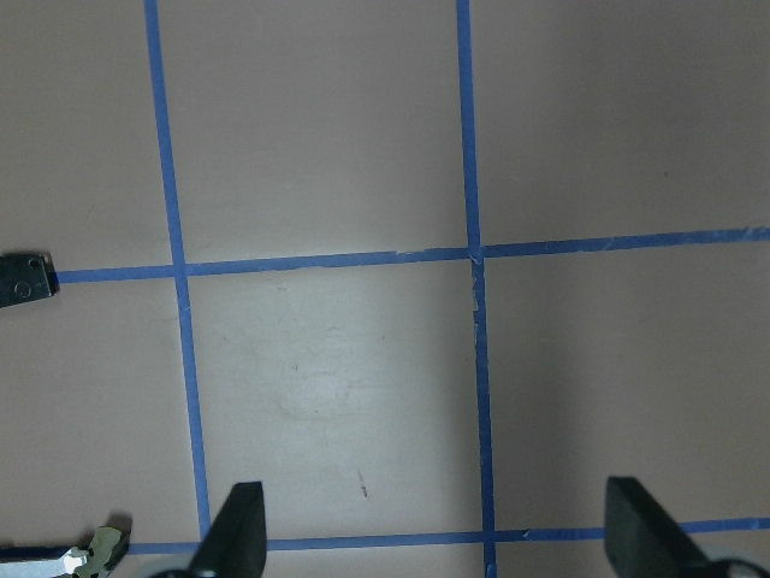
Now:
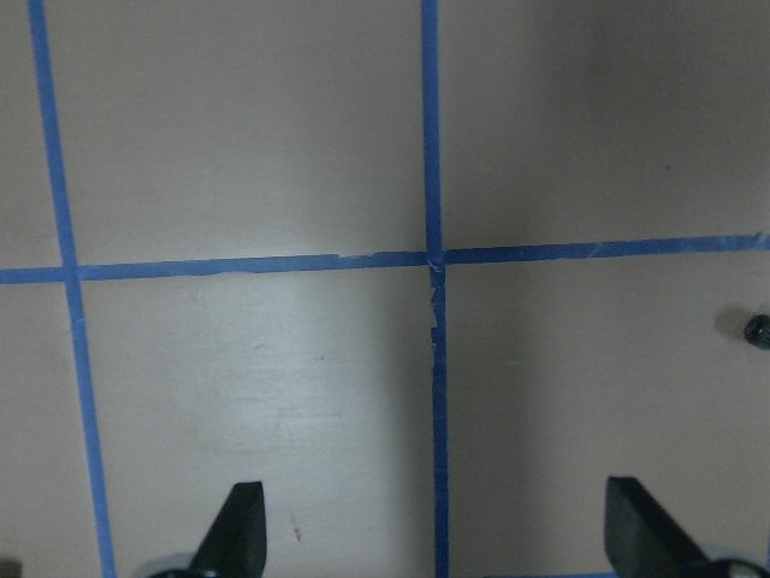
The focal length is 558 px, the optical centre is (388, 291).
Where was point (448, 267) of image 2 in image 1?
[486, 260]
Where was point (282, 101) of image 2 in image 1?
[350, 129]
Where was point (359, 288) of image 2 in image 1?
[413, 278]
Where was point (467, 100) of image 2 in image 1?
[499, 124]
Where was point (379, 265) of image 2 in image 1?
[430, 259]
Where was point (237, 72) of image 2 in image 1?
[315, 107]
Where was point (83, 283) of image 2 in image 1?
[189, 278]
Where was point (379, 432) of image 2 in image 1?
[431, 400]
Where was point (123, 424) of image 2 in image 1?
[219, 395]
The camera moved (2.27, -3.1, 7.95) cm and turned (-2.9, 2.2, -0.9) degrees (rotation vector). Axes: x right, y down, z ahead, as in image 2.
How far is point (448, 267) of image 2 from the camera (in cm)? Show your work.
Same point in image 1: (486, 260)
Lens distortion: small
With the camera's turn undone = (486, 260) rotated by (2.9, -2.2, 0.9) degrees = (465, 233)
Disparity in y = 233 − 267 = -34 px
Pixels from centre = 233 − 291 = -58 px
Depth = (focal length × move down − pixels from centre × move ahead) ÷ disparity = (558 × (-3.1) − (-58) × 7.95) ÷ (-34) = (-1729.8 − (-461.1)) ÷ (-34) = -1268.7 ÷ (-34) = 37.3 cm
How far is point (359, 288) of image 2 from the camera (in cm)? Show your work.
Same point in image 1: (413, 278)
Lens distortion: small
With the camera's turn undone = (413, 278) rotated by (2.9, -2.2, 0.9) degrees = (392, 250)
Disparity in y = 250 − 288 = -38 px
Pixels from centre = 250 − 291 = -41 px
Depth = (focal length × move down − pixels from centre × move ahead) ÷ disparity = (558 × (-3.1) − (-41) × 7.95) ÷ (-38) = (-1729.8 − (-325.95)) ÷ (-38) = -1403.85 ÷ (-38) = 36.9 cm
